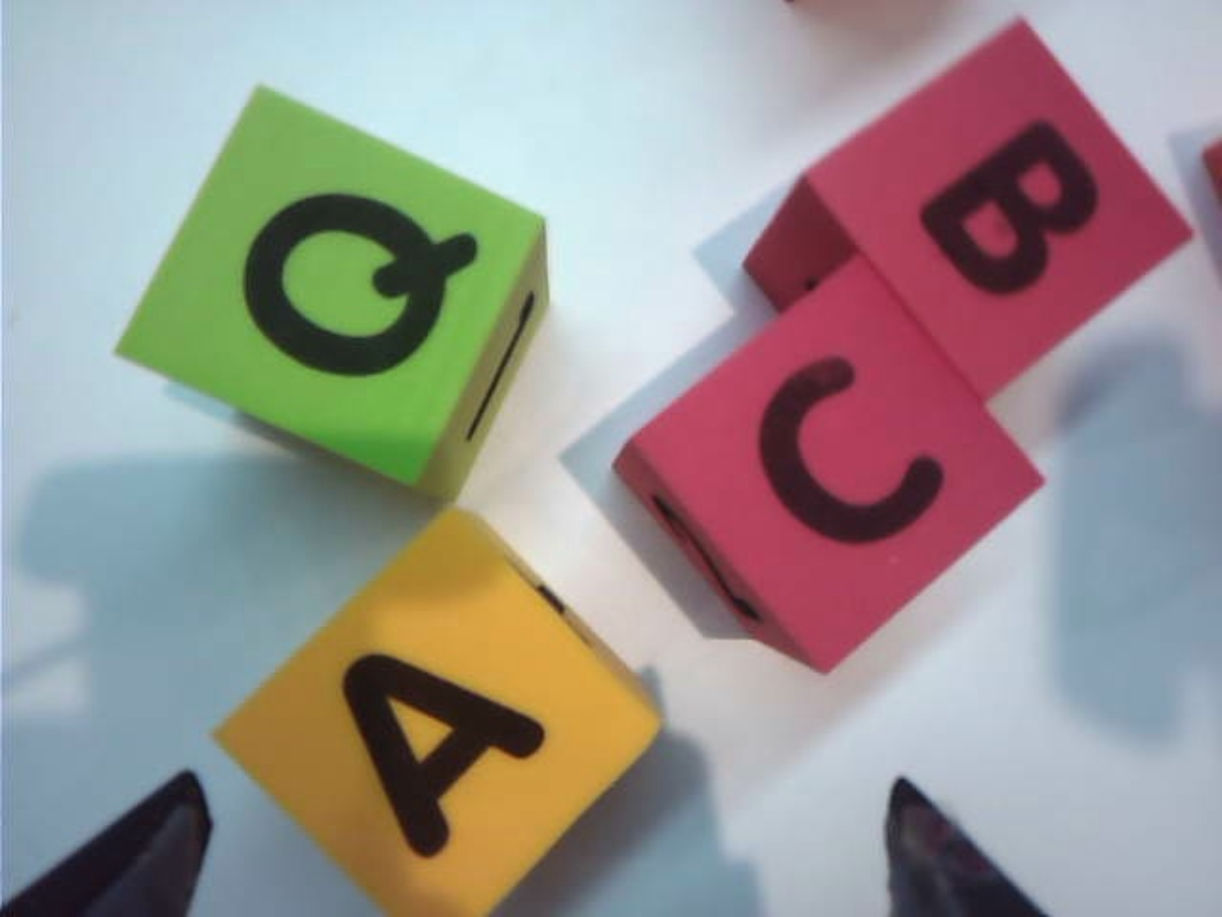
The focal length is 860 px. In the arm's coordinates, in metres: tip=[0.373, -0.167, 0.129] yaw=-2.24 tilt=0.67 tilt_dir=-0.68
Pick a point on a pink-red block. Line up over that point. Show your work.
Pink-red block: at (825, 472)
Going straight down, the gripper lands at: (563, 745)
Offset right in the image ≈ 0.041 m
Offset up in the image ≈ 0.044 m
Image right, in the arm's axes = (cos(yaw), sin(yaw)) = (cos(-2.24), sin(-2.24)) = (-0.620, -0.784)
Image up, in the arm's axes = (-sin(yaw), cos(yaw)) = (0.784, -0.620)
Move = offset right × image right + offset up × image up = 0.041 × (-0.620, -0.784) + 0.044 × (0.784, -0.620) = (0.009, -0.059) m
New position = tip + move = (0.373, -0.167) + (0.009, -0.059) = (0.382, -0.226) m
Length of the move = √(0.009² + (-0.059)²) = 0.060 m
Lined up already (within 0.02 m)? 0.060 ≥ 0.02, so no
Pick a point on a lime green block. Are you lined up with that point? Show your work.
Lime green block: at (346, 291)
Going straight down, the gripper lands at: (563, 745)
Offset right in the image ≈ -0.038 m
Offset up in the image ≈ 0.071 m
Image right, in the arm's axes = (cos(yaw), sin(yaw)) = (cos(-2.24), sin(-2.24)) = (-0.620, -0.784)
Image up, in the arm's axes = (-sin(yaw), cos(yaw)) = (0.784, -0.620)
Move = offset right × image right + offset up × image up = -0.038 × (-0.620, -0.784) + 0.071 × (0.784, -0.620) = (0.079, -0.014) m
New position = tip + move = (0.373, -0.167) + (0.079, -0.014) = (0.452, -0.181) m
Length of the move = √(0.079² + (-0.014)²) = 0.080 m
Lined up (within 0.02 m)? 0.080 ≥ 0.02, so no
